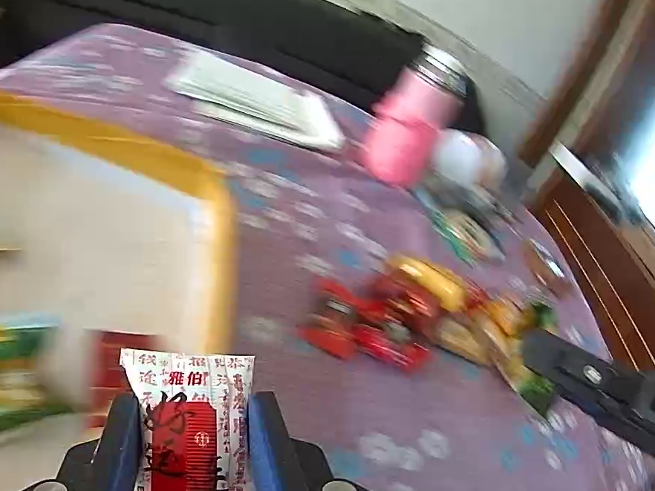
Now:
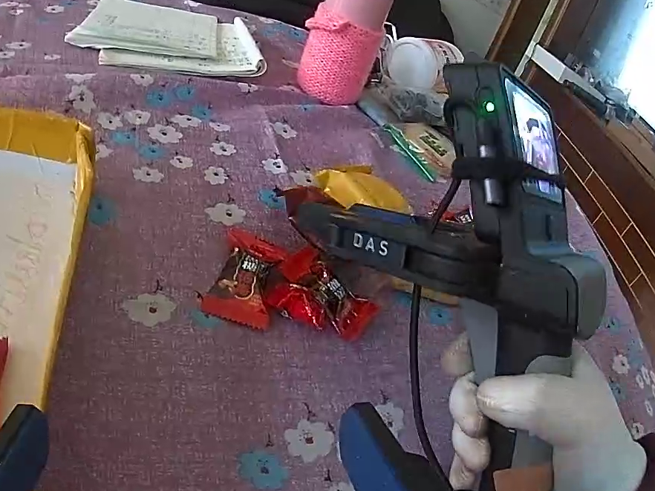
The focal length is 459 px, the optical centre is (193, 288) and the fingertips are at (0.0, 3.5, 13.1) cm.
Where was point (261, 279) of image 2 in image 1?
[345, 320]
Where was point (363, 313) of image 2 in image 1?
[417, 359]
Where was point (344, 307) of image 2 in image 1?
[405, 352]
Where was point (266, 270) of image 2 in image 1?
[349, 315]
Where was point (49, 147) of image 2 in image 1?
[178, 180]
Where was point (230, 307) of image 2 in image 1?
[321, 338]
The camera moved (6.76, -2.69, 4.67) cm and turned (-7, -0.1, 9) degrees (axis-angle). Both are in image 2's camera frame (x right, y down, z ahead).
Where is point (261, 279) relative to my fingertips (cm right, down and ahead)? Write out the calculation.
Same point in image 1: (345, 320)
Lens distortion: too large to triangulate
Depth ≈ 25.5 cm
Right of the camera = (x - centre x) · depth / focal length = (261 - 193) · 25.5 / 459 = 3.8 cm
Down from the camera = (y - centre y) · depth / focal length = (279 - 288) · 25.5 / 459 = -0.5 cm
From the fingertips = (right, down, depth) - fingertips = (3.8, -0.5, 25.5) - (0.0, 3.5, 13.1) = (3.8, -4.0, 12.4) cm
If I closed now, would that point be between the fingertips? no
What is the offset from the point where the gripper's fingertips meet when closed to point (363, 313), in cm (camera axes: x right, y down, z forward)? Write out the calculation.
Same point in image 1: (417, 359)
Lens distortion: too large to triangulate
Depth ≈ 26.7 cm
Right of the camera ≈ 10.4 cm
Down from the camera ≈ 1.6 cm
From the fingertips = (right, down, depth) - fingertips = (10.4, 1.6, 26.7) - (0.0, 3.5, 13.1) = (10.4, -1.9, 13.6) cm
If I closed now, would that point be between the fingertips? no
